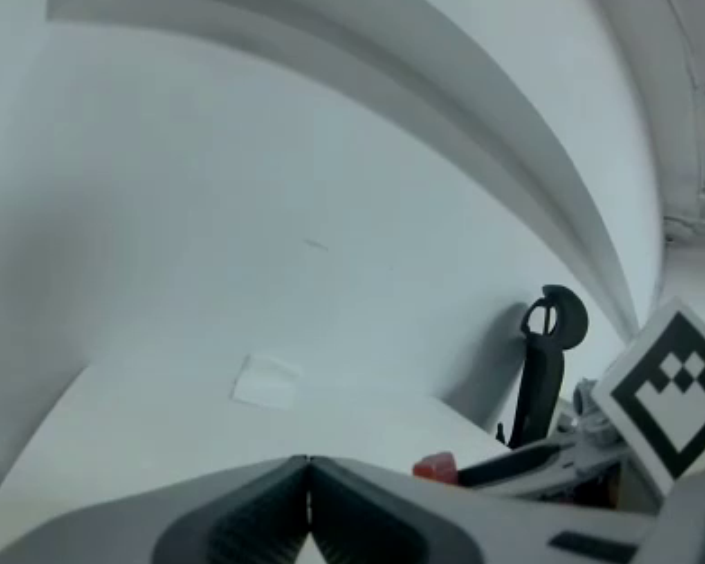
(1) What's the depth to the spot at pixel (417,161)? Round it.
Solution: 0.56 m
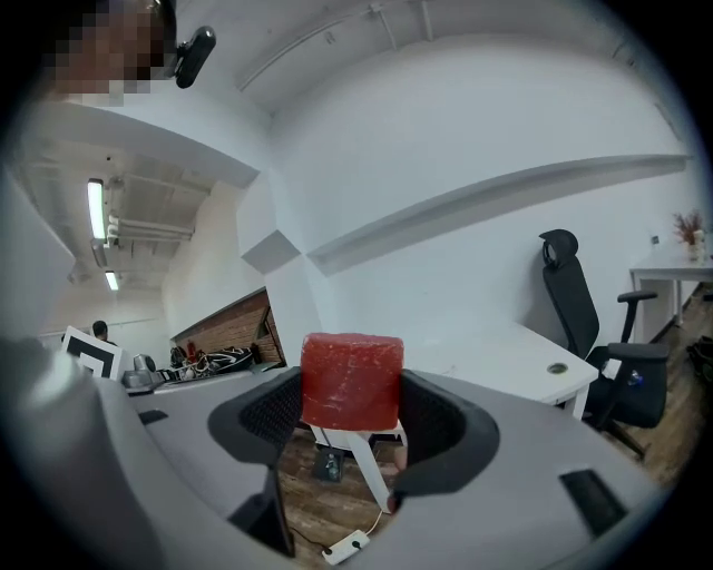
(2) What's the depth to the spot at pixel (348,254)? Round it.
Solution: 1.05 m
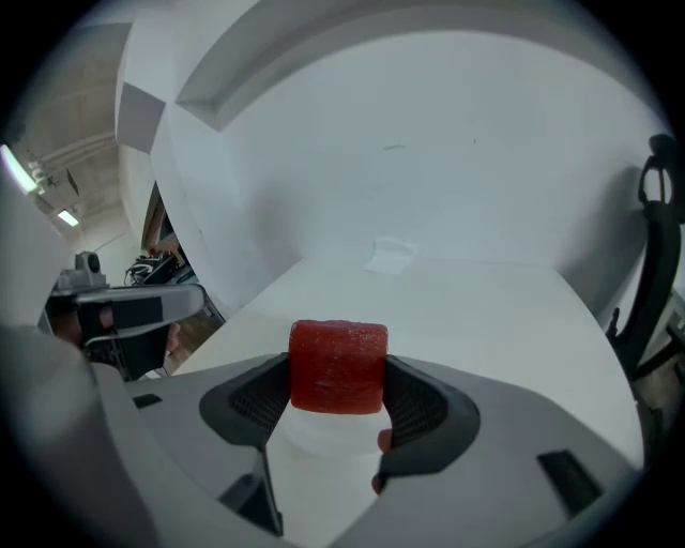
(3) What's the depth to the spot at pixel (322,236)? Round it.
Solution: 0.49 m
